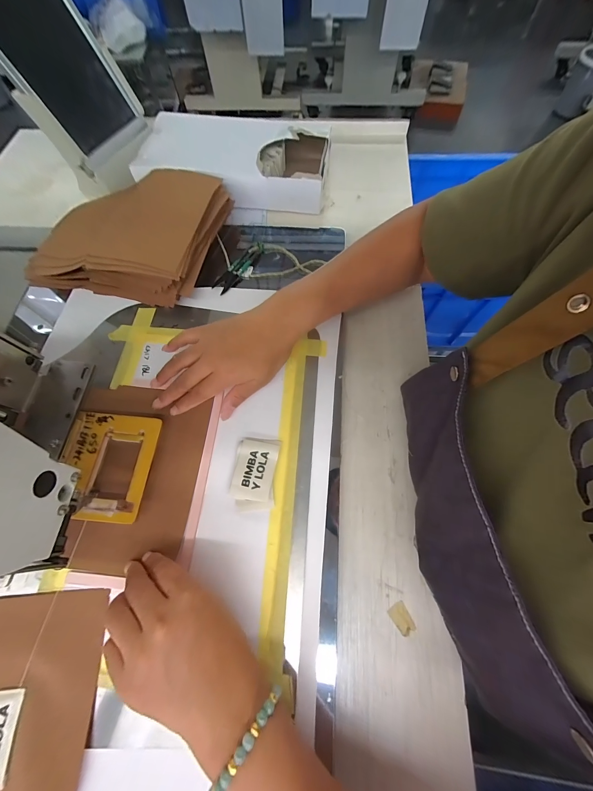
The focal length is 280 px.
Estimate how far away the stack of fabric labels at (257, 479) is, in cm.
29.4
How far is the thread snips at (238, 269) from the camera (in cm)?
40.2
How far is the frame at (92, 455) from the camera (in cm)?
28.7
